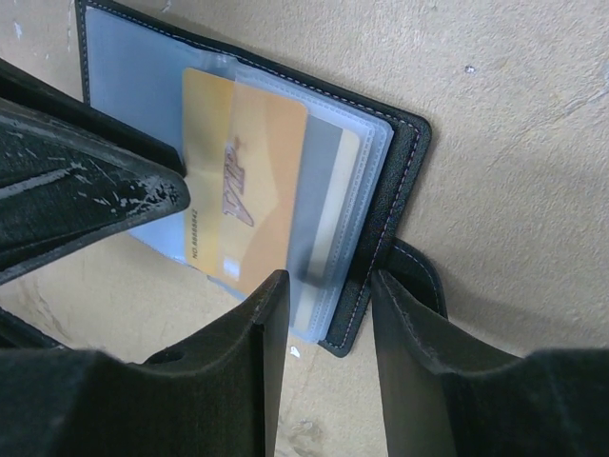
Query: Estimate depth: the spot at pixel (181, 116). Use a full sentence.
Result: The spot at pixel (181, 116) has a depth from the camera of 17.0 cm.
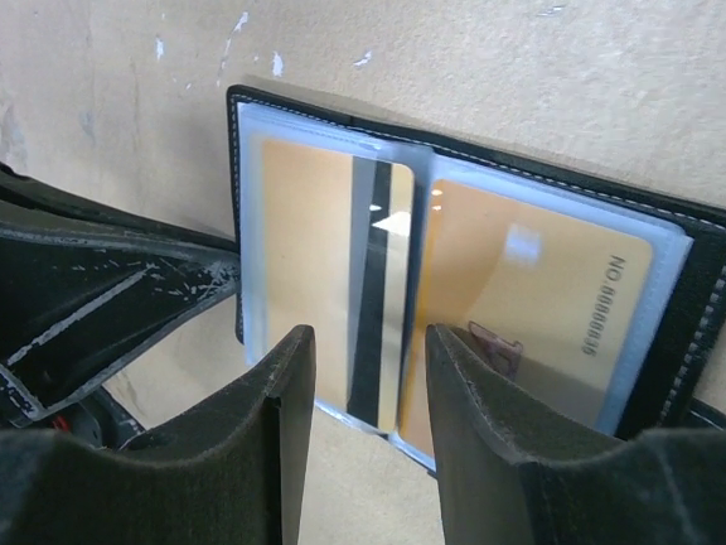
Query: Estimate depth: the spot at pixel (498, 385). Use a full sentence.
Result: The spot at pixel (498, 385) has a depth from the camera of 9.9 cm.
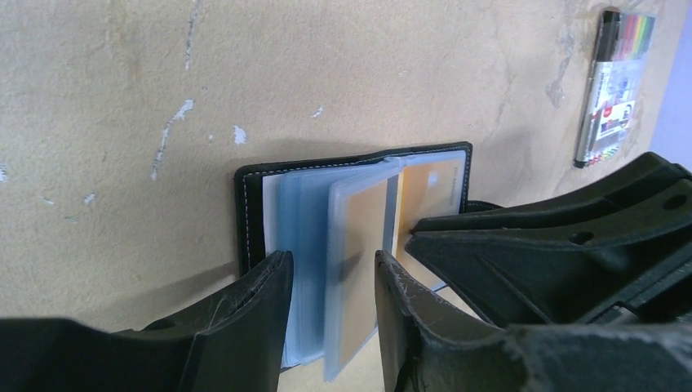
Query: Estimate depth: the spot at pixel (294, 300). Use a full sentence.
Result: The spot at pixel (294, 300) has a depth from the camera of 15.8 cm.
